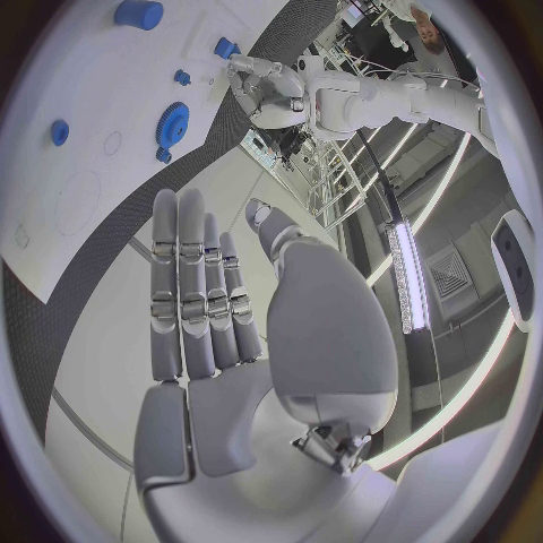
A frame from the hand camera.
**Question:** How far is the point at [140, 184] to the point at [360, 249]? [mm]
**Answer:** 2457 millimetres

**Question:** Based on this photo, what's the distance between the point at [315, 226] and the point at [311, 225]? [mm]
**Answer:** 36 millimetres

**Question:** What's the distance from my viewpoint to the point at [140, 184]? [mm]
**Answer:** 188 millimetres

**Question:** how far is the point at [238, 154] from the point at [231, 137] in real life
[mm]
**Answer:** 491 millimetres

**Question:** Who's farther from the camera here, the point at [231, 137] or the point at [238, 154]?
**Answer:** the point at [238, 154]

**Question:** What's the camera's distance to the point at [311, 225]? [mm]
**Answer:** 1150 millimetres

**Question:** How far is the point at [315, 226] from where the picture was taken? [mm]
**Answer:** 1165 millimetres

